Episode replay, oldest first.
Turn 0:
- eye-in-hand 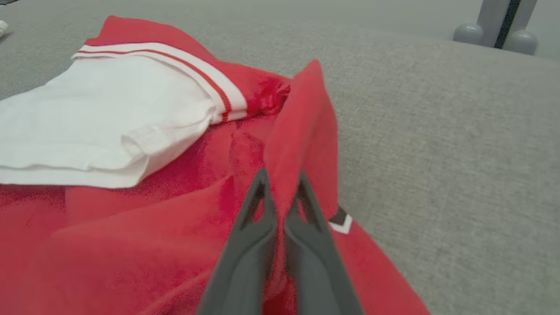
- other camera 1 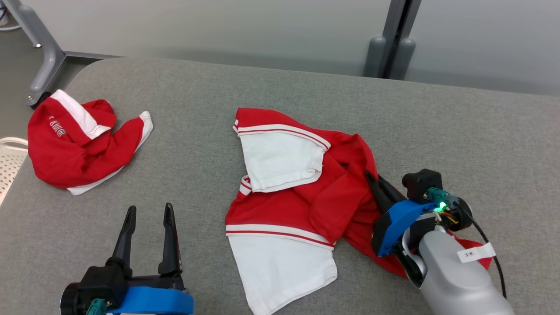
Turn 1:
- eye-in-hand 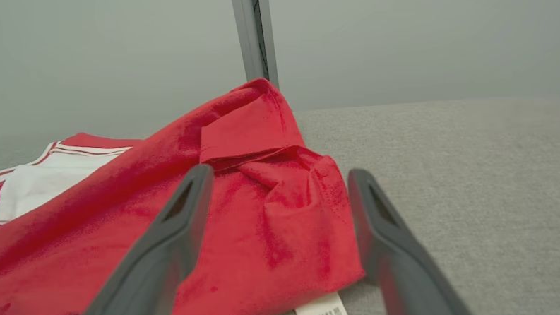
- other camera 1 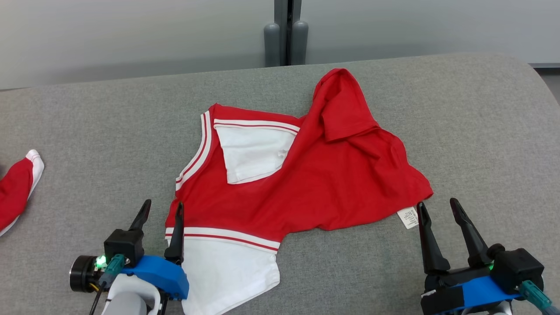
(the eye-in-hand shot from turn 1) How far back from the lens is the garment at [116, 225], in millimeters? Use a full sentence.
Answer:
Looking through the camera, the garment at [116, 225] is about 252mm away.
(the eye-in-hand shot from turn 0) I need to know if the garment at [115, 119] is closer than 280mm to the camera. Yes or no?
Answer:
Yes.
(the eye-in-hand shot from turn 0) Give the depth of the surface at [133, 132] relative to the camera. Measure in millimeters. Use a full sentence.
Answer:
The distance from the camera to the surface at [133, 132] is 157mm.
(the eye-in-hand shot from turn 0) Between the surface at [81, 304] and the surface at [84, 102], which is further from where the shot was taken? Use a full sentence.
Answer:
In terms of distance to the camera, between the surface at [84, 102] and the surface at [81, 304] the larger belongs to the surface at [84, 102].
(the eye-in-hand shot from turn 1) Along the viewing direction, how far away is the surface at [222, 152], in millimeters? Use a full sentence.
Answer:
From where the picture was taken, the surface at [222, 152] is about 290mm away.
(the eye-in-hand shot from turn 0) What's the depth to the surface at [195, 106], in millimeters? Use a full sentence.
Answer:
The z-distance from the camera to the surface at [195, 106] is 176mm.
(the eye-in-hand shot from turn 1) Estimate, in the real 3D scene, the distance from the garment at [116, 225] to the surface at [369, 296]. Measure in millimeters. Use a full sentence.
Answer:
The vector from the garment at [116, 225] to the surface at [369, 296] has a length of 182mm.
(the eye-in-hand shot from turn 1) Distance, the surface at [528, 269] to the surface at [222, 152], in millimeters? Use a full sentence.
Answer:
The estimated distance from the surface at [222, 152] to the surface at [528, 269] is 225mm.
